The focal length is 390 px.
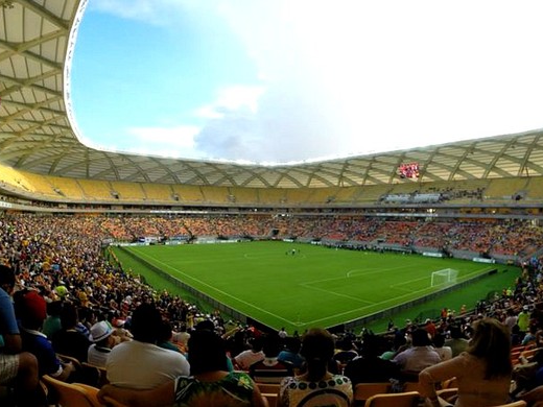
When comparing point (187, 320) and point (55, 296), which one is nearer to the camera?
point (55, 296)

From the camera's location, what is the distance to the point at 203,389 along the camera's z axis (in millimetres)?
2646

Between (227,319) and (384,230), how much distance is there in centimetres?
4536

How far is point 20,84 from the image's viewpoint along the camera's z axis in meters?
24.2

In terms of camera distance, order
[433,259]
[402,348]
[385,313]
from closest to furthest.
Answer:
[402,348] < [385,313] < [433,259]

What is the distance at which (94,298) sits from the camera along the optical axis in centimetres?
1540

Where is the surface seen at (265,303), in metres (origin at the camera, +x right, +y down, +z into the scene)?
(-0.32, 6.22, 24.08)

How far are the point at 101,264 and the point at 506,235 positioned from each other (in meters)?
44.4

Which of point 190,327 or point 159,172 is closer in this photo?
point 190,327

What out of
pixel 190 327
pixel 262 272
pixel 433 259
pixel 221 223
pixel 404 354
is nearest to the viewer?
pixel 404 354

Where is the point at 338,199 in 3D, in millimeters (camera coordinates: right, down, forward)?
(13538, -712, 76190)

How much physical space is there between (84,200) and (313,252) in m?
39.3

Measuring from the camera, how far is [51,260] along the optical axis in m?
22.6

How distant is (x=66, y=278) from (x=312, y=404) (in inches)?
710

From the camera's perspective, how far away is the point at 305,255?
155 feet

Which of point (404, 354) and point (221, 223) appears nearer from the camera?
point (404, 354)

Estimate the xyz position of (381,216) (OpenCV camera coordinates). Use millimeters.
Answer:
(19962, 2371, 68469)

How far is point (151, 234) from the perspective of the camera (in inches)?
2411

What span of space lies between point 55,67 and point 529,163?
53565 mm

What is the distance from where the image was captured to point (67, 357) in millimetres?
4661

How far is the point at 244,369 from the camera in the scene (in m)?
5.80

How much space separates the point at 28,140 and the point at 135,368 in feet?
149

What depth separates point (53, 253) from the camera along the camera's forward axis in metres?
26.3
